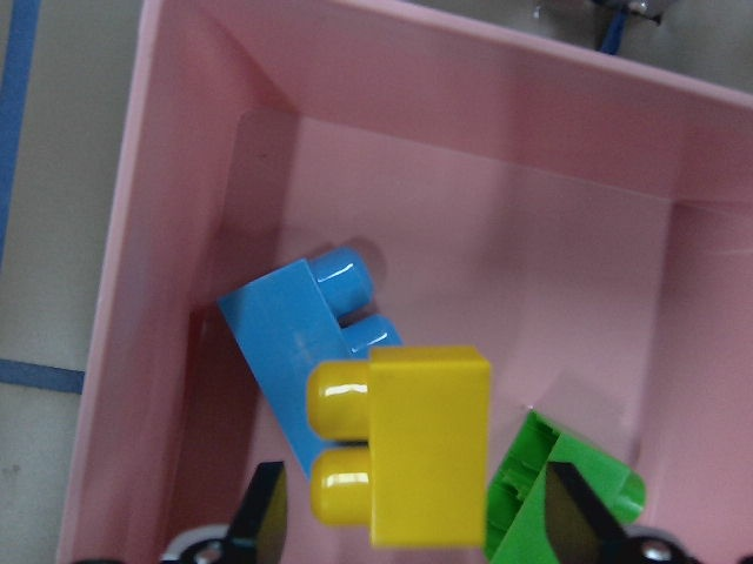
What movement along the gripper's own three axes takes its tips to the green block seen at (515, 534) (inches)?
Right: 1.8 inches, down: 2.3 inches and forward: 2.7 inches.

For the fingertips to meet the blue block seen at (284, 316), what sideways, vertical and forward/back shift is required (inches)?
Left: 2.0 inches, up: 1.5 inches and forward: 2.3 inches.

The yellow block seen at (412, 400) is the target. How far do I shift sideways and vertically to align (inches)?
Left: 0.1 inches and up: 1.0 inches.

